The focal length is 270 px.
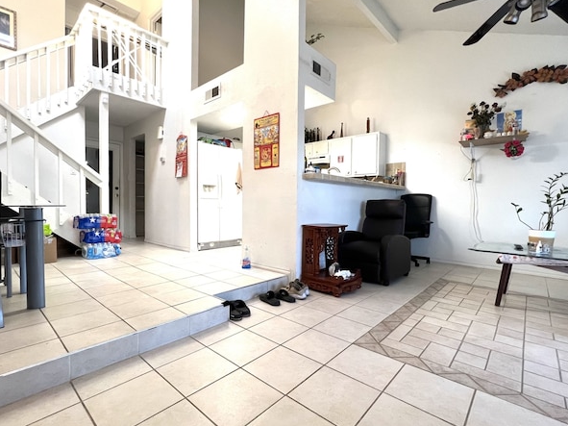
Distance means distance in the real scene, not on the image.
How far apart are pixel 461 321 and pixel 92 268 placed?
3835 mm

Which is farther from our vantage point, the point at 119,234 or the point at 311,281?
the point at 119,234

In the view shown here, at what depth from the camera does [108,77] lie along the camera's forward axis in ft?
13.5

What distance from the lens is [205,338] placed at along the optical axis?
1815 millimetres

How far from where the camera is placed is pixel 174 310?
6.35ft

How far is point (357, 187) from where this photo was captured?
12.8 ft

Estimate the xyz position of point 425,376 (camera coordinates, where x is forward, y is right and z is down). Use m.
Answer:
(1.45, 0.76, 0.88)

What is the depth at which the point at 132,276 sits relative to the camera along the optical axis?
282 cm

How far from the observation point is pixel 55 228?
374 centimetres

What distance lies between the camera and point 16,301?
81.3 inches

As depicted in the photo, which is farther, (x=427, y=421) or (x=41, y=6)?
(x=41, y=6)

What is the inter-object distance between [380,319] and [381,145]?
12.3 feet

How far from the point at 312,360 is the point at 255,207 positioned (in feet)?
6.91

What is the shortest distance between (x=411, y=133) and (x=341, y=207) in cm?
241

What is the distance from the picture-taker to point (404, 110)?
4.97 m

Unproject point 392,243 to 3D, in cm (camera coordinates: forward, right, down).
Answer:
(312, 126, 36)

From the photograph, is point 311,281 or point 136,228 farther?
point 136,228

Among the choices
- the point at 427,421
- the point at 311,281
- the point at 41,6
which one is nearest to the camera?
the point at 427,421

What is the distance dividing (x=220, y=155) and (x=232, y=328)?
336cm

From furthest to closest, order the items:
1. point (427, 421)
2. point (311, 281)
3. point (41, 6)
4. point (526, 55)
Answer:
point (41, 6)
point (526, 55)
point (311, 281)
point (427, 421)

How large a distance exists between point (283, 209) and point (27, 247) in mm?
2148

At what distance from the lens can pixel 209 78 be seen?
19.3ft

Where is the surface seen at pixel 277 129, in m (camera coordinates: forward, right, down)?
(3.09, -0.08, -0.97)
